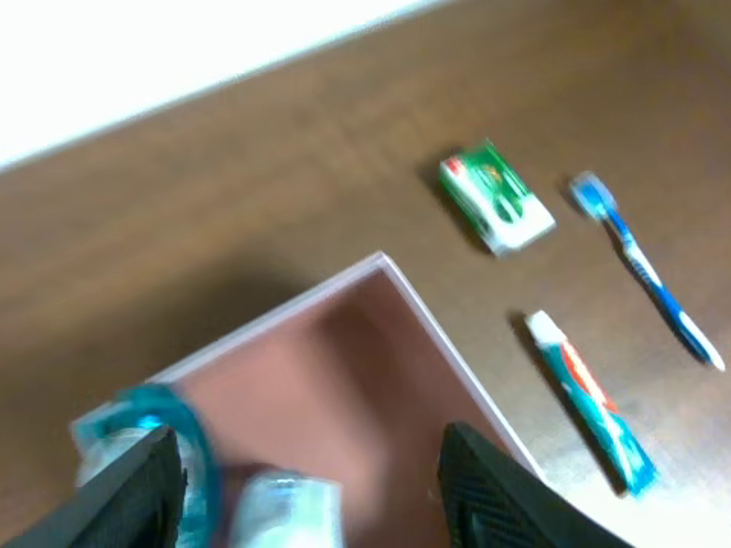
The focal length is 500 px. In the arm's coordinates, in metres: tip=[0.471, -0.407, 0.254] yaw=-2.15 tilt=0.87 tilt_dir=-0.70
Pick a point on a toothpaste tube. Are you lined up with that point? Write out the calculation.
Toothpaste tube: at (628, 457)
Going straight down, the gripper lands at: (255, 473)
Error right in the picture ≈ 0.270 m
Error up in the picture ≈ 0.014 m
Picture right, in the arm's axes = (cos(yaw), sin(yaw)) = (cos(-2.15), sin(-2.15)) = (-0.547, -0.837)
Picture up, in the arm's axes = (-sin(yaw), cos(yaw)) = (0.837, -0.547)
Move = error right × picture right + error up × picture up = 0.270 × (-0.547, -0.837) + 0.014 × (0.837, -0.547) = (-0.136, -0.234) m
Goal = tip + move = (0.471, -0.407) + (-0.136, -0.234) = (0.335, -0.641) m
Distance to move = √((-0.136)² + (-0.234)²) = 0.271 m
Lined up (within 0.02 m)? 0.271 ≥ 0.02, so no
